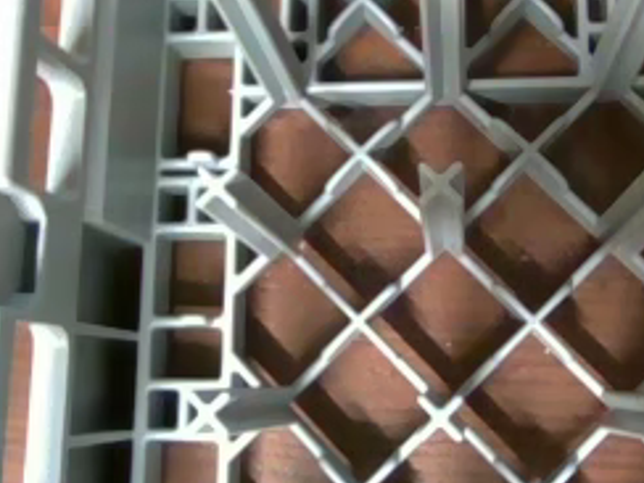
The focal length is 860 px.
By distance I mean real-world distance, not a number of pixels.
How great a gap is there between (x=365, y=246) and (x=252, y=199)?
64mm

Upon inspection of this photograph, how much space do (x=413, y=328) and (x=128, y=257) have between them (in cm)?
9.6

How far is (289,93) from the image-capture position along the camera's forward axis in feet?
0.92

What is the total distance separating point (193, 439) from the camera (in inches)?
10.88

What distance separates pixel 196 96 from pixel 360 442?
132mm

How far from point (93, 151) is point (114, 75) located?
28 mm

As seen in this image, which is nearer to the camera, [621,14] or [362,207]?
[621,14]

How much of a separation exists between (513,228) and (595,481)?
0.277 feet

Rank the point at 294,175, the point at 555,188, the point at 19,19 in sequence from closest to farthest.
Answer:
1. the point at 19,19
2. the point at 555,188
3. the point at 294,175

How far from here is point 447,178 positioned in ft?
0.65

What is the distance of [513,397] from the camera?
0.27 metres

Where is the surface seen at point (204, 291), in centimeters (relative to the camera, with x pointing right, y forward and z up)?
(-3.9, 29.1, -1.7)

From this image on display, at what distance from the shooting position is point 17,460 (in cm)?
24.2

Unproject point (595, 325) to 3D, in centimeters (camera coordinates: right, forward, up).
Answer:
(8.8, 27.2, -2.7)

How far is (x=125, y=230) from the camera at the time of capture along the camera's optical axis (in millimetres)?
267

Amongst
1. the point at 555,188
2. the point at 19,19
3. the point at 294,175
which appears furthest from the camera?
the point at 294,175

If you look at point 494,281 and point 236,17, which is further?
point 494,281

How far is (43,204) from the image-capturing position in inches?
8.90

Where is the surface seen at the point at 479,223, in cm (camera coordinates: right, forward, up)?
(5.3, 28.3, 0.6)

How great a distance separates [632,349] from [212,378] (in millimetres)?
136

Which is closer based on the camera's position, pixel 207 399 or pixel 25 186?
pixel 25 186

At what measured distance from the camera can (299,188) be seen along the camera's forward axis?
0.29m

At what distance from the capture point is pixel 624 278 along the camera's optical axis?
273 mm
